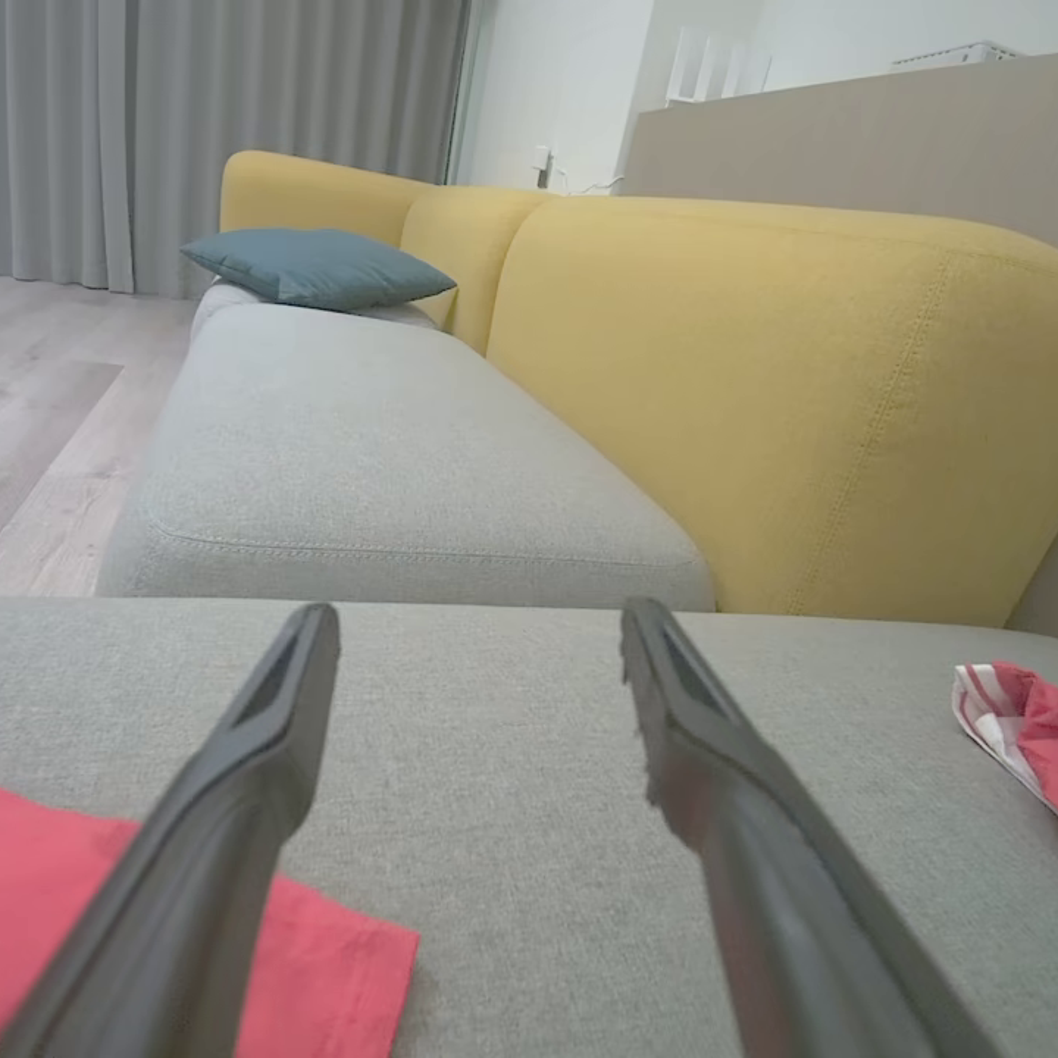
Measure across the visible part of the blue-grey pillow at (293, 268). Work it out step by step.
Real size ≈ 56.2 cm
Edge pixels: (203, 266), (443, 273)
Apparent size = √((443 - 203)² + (273 - 266)²) = 240 px
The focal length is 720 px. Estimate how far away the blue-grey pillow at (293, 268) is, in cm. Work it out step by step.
Depth = focal length × real size / apparent size = 720 × 56.2 / 240 = 168.6 cm
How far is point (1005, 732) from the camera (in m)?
0.38
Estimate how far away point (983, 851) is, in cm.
30.8
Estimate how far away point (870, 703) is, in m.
0.41
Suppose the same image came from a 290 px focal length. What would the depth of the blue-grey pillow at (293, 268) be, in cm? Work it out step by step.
Depth = focal length × real size / apparent size = 290 × 56.2 / 240 = 67.9 cm
